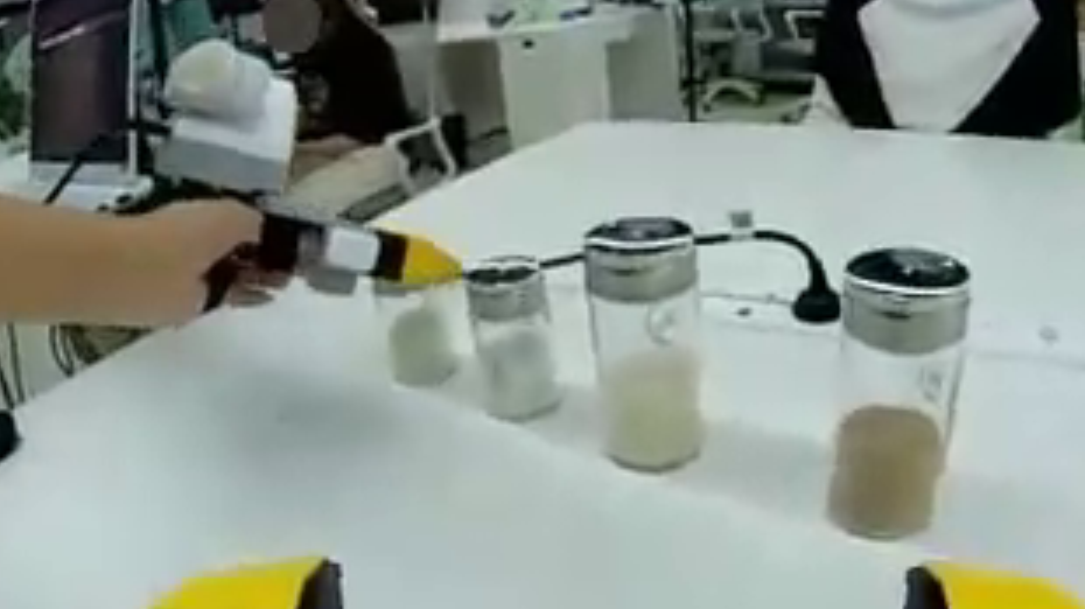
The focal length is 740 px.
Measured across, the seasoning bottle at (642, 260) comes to 0.051 m.
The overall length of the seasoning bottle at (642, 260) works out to 0.131 m.
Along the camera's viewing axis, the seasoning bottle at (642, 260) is 0.337 m out.
